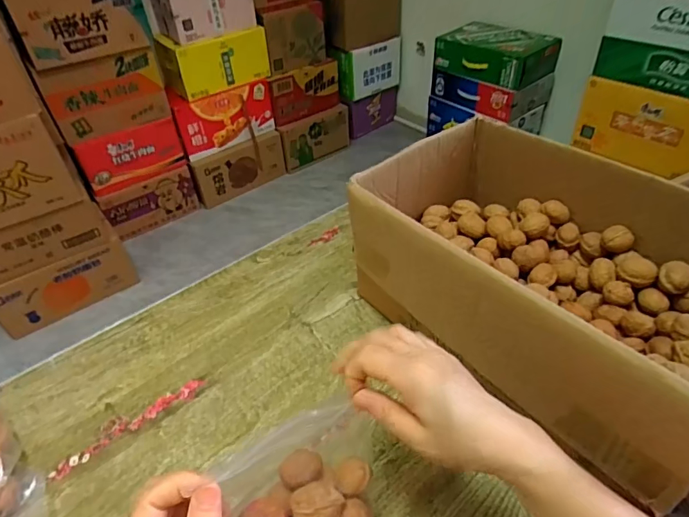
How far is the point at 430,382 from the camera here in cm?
30.4

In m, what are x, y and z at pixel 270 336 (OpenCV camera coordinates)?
(-0.094, 0.099, 0.577)

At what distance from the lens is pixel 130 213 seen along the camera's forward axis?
5.663ft

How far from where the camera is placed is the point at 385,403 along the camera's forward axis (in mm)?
323

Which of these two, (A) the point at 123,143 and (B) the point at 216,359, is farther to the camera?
(A) the point at 123,143

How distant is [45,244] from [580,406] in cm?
147.1

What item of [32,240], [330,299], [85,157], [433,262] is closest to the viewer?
[433,262]

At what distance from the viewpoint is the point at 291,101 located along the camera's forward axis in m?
1.942

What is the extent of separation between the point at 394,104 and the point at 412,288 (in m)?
2.033

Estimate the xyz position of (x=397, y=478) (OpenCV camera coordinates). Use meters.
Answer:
(0.052, 0.215, 0.444)

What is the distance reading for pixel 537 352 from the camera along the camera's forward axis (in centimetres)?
37.1

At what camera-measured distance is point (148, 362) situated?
555 mm

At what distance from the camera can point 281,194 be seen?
195.7 centimetres

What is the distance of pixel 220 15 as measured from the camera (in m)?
1.645

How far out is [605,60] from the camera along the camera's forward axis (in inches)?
47.41

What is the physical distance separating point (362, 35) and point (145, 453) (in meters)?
1.945

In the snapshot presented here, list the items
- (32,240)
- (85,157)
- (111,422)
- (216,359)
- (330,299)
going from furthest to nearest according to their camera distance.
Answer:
(85,157)
(32,240)
(330,299)
(216,359)
(111,422)

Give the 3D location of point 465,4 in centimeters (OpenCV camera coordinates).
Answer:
(50.5, -106.3, 190.0)

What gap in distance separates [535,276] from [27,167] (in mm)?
1300

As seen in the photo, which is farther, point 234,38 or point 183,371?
point 234,38

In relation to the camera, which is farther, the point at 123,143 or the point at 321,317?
the point at 123,143

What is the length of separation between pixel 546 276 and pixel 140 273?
1.487m

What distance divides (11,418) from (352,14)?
6.252ft
